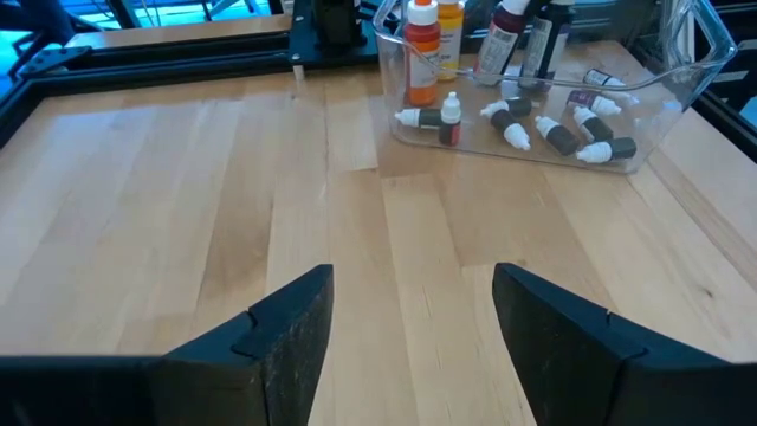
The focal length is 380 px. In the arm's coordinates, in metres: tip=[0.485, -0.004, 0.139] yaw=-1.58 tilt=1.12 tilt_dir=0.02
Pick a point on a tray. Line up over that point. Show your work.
Tray: pixel (544, 128)
Spot straight below the gripper: below the picture
Offset right in the picture ≈ 0.120 m
Offset up in the picture ≈ 0.211 m
Picture right, in the arm's axes = (cos(yaw), sin(yaw)) = (cos(-1.58), sin(-1.58)) = (-0.009, -1.000)
Picture up, in the arm's axes = (-sin(yaw), cos(yaw)) = (1.000, -0.009)
Move = offset right × picture right + offset up × picture up = 0.120 × (-0.009, -1.000) + 0.211 × (1.000, -0.009) = (0.210, -0.122) m
Target = tip + move = (0.485, -0.004) + (0.210, -0.122) = (0.695, -0.126) m
Length of the move = √(0.210² + (-0.122)²) = 0.243 m
Already lined up (within 0.02 m)? 0.243 ≥ 0.02, so no
